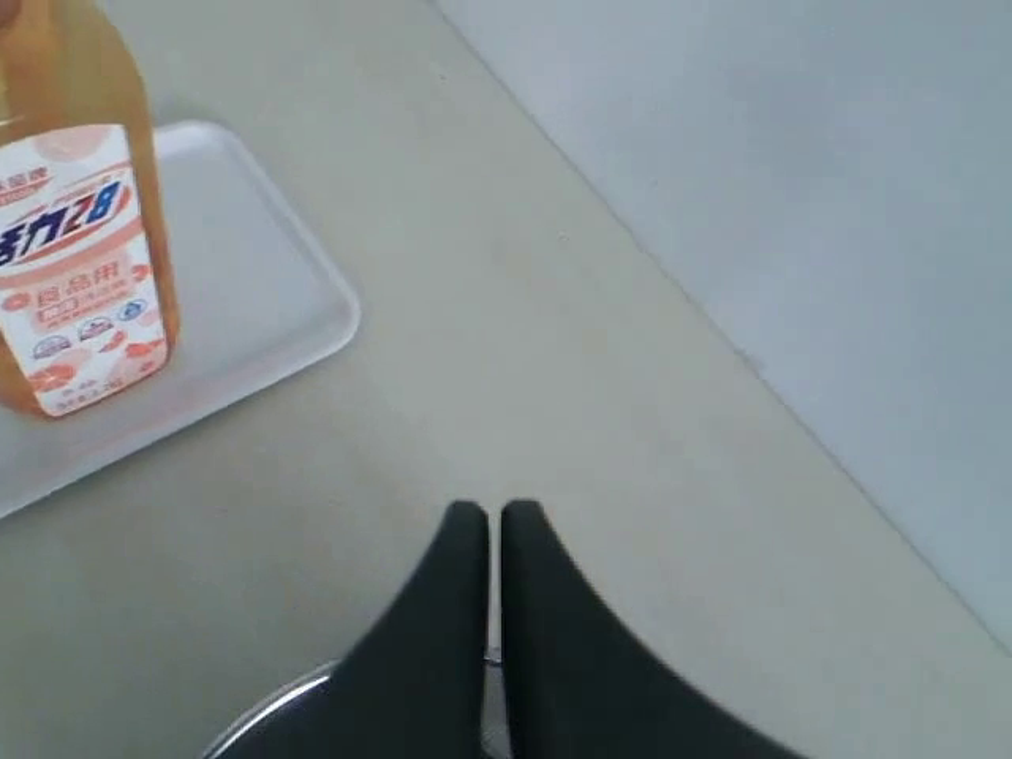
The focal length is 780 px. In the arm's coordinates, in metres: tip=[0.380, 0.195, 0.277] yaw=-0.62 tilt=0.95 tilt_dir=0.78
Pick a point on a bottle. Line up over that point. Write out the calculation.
Bottle: pixel (89, 312)
Going straight down, the gripper lands at: (352, 741)
Gap right in the picture ≈ -0.123 m
Gap up in the picture ≈ 0.136 m
Picture right, in the arm's axes = (cos(yaw), sin(yaw)) = (cos(-0.62), sin(-0.62)) = (0.814, -0.581)
Picture up, in the arm's axes = (-sin(yaw), cos(yaw)) = (0.581, 0.814)
Move = gap right × picture right + gap up × picture up = -0.123 × (0.814, -0.581) + 0.136 × (0.581, 0.814) = (-0.021, 0.182) m
Target = tip + move = (0.380, 0.195) + (-0.021, 0.182) = (0.359, 0.377) m
Length of the move = √((-0.021)² + 0.182²) = 0.183 m
Lined up before the move (within 0.02 m)? 0.183 ≥ 0.02, so no
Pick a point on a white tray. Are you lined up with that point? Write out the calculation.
White tray: pixel (237, 233)
Going straight down, the gripper lands at: (352, 741)
Gap right in the picture ≈ -0.090 m
Gap up in the picture ≈ 0.245 m
Picture right, in the arm's axes = (cos(yaw), sin(yaw)) = (cos(-0.62), sin(-0.62)) = (0.814, -0.581)
Picture up, in the arm's axes = (-sin(yaw), cos(yaw)) = (0.581, 0.814)
Move = gap right × picture right + gap up × picture up = -0.090 × (0.814, -0.581) + 0.245 × (0.581, 0.814) = (0.069, 0.252) m
Target = tip + move = (0.380, 0.195) + (0.069, 0.252) = (0.449, 0.447) m
Length of the move = √(0.069² + 0.252²) = 0.261 m
Lined up (within 0.02 m)? 0.261 ≥ 0.02, so no
